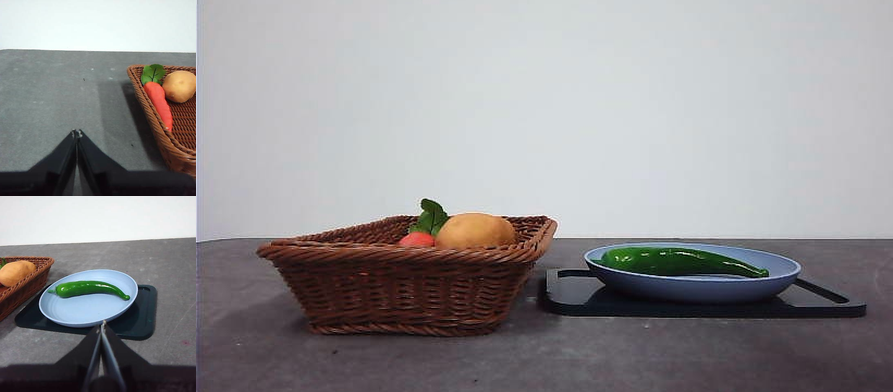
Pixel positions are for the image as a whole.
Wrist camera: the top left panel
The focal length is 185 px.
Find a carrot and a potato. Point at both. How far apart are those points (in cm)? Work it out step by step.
Carrot: at (159, 104), depth ~ 33.4 cm
Potato: at (179, 86), depth ~ 36.0 cm
Gap in the image plane ~ 6.1 cm
Depth gap = 36.0 - 33.4 = 2.6 cm
Distance = sqrt(gap in the image plane**2 + depth gap**2) = sqrt(6.1**2 + 2.6**2) = 6.6 cm
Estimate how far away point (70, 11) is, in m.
0.66
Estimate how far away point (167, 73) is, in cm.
42.7
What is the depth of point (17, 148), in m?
0.29
